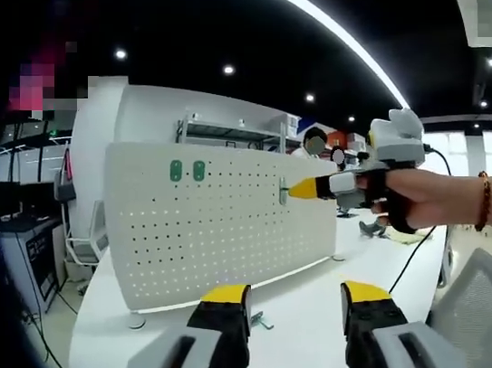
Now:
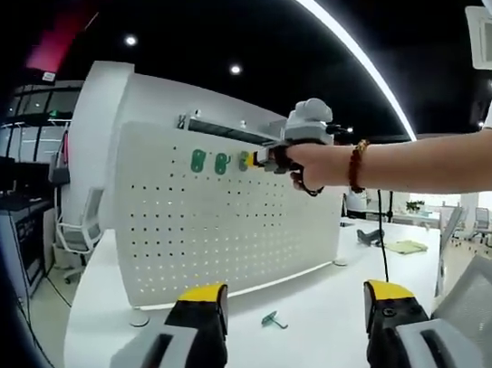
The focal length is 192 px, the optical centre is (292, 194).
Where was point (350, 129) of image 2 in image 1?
[351, 118]
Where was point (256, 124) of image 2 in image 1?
[256, 121]
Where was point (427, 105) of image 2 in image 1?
[427, 90]
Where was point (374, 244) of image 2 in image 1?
[377, 235]
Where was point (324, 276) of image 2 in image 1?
[321, 272]
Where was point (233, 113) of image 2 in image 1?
[231, 113]
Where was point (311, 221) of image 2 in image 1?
[307, 218]
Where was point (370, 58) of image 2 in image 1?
[366, 49]
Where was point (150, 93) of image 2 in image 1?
[148, 102]
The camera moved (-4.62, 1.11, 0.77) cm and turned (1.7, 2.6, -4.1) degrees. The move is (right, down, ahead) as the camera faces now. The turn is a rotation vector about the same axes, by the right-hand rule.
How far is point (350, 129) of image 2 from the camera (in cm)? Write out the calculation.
In image 1: (351, 118)
Lens distortion: too large to triangulate
Depth: about 463.2 cm
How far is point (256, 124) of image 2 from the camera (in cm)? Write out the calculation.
In image 1: (256, 121)
Lens distortion: too large to triangulate
Depth: about 333.8 cm
